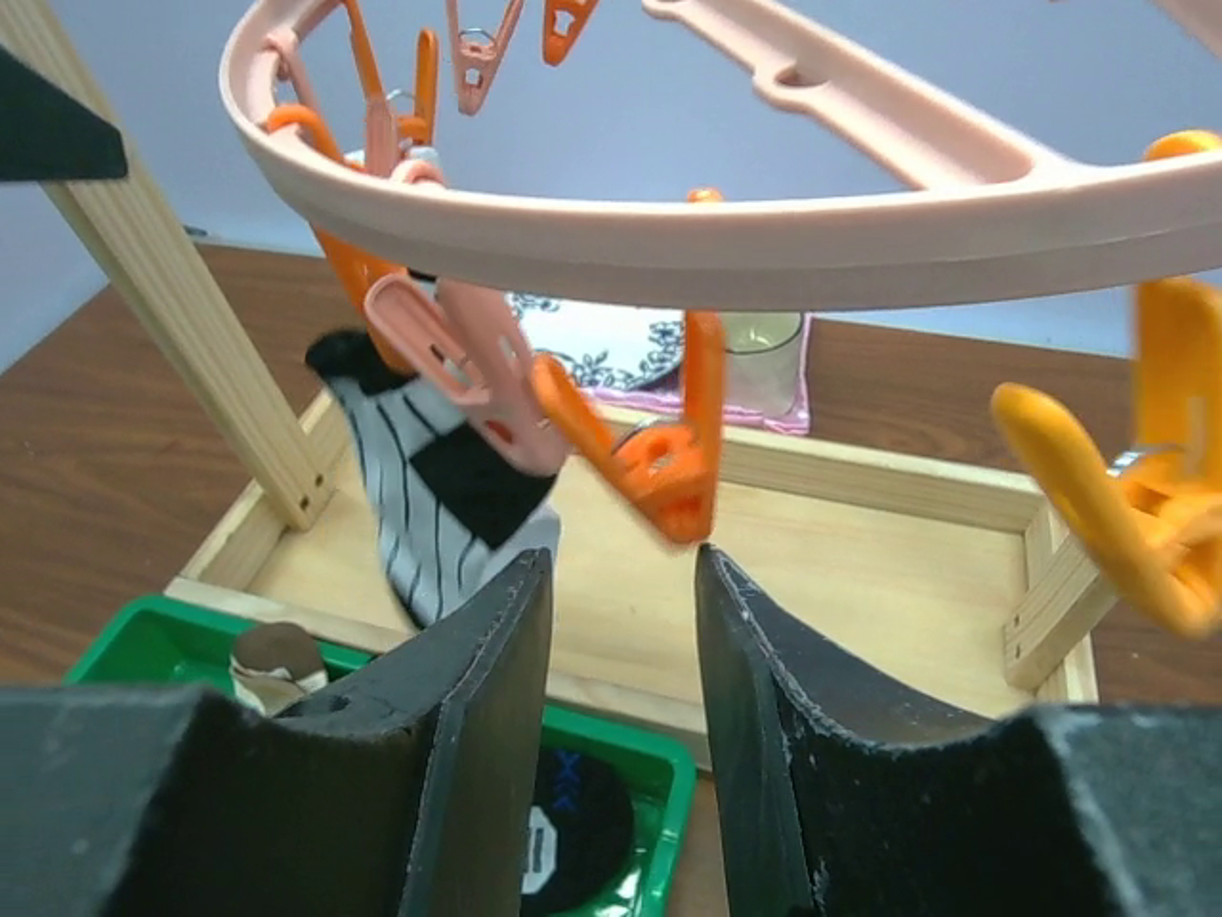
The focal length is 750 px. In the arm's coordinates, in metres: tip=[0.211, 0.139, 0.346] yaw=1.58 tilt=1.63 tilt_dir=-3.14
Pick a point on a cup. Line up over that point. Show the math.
Cup: pixel (766, 363)
Spot straight below the gripper: below the image
Gap right in the image ~ 0.096 m
Gap up in the image ~ 0.359 m
Image right, in the arm's axes = (cos(yaw), sin(yaw)) = (cos(1.58), sin(1.58)) = (-0.009, 1.000)
Image up, in the arm's axes = (-sin(yaw), cos(yaw)) = (-1.000, -0.009)
Move = gap right * image right + gap up * image up = 0.096 * (-0.009, 1.000) + 0.359 * (-1.000, -0.009) = (-0.360, 0.093) m
Goal = tip + move = (0.211, 0.139) + (-0.360, 0.093) = (-0.149, 0.232) m
Length of the move = sqrt((-0.360)**2 + 0.093**2) = 0.372 m
Lined up to begin with (within 0.02 m)? 0.372 >= 0.02, so no
